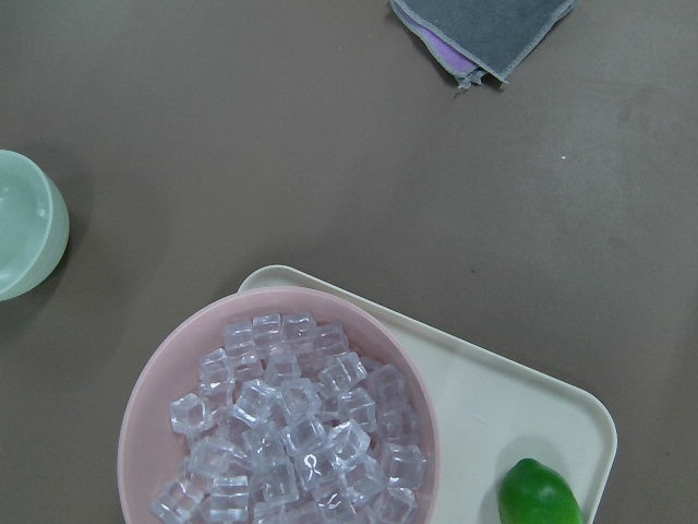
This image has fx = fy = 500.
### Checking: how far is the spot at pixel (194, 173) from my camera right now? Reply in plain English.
46.3 cm, roughly.

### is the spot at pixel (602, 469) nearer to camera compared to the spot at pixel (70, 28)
Yes.

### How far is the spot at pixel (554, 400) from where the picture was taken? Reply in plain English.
37.2 cm.

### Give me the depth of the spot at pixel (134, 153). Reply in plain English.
It's about 47.8 cm away.

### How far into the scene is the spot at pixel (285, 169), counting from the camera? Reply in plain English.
Around 45.1 cm.

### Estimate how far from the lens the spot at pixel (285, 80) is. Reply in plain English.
Roughly 47.2 cm from the viewpoint.

